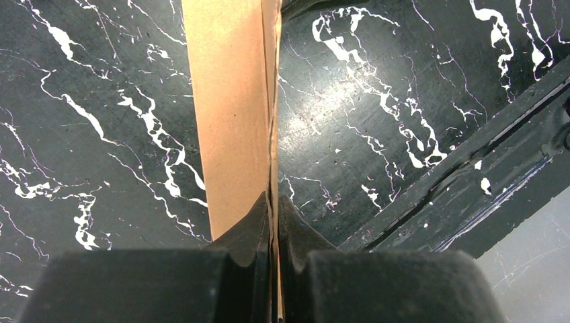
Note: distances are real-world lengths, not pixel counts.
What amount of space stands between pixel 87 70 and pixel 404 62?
30.9 centimetres

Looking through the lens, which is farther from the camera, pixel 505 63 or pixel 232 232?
pixel 505 63

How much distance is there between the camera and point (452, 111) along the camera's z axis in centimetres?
32.8

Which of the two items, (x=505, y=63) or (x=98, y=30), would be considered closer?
(x=98, y=30)

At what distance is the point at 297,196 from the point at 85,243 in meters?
0.23

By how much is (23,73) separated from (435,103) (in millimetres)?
406

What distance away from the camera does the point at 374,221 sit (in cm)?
35.2

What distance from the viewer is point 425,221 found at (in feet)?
1.20

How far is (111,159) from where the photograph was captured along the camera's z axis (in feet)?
0.93

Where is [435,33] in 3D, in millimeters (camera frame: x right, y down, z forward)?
(163, -136, 300)

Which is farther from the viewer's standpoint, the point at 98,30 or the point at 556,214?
the point at 556,214

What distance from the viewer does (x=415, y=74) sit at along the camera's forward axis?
1.013ft

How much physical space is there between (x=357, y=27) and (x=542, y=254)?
41.3cm

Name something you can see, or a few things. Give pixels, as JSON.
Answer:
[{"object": "upright cardboard panel", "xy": [228, 101]}]

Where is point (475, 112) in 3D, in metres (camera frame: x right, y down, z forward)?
(0.227, -0.060, 0.333)

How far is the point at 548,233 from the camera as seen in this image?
15.66 inches

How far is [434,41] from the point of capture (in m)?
0.30

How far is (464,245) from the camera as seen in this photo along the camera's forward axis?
38.0 cm
